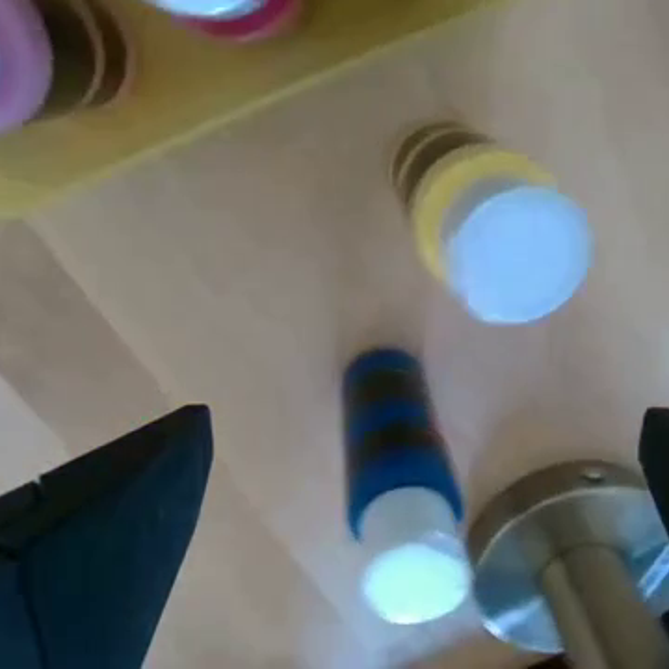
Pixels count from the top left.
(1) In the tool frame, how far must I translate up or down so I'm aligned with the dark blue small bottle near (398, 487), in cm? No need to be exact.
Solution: 4 centimeters down.
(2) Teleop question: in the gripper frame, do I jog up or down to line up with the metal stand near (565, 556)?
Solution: Down.
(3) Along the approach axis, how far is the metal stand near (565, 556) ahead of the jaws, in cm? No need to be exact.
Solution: Roughly 11 centimeters.
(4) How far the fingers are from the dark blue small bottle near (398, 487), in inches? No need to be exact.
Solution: Roughly 2 inches.
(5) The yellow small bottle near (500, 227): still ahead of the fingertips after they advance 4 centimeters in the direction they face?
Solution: No.
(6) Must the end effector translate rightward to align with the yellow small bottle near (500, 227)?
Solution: Yes.
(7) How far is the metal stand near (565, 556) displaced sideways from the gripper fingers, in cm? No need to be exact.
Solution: 7 centimeters to the right.
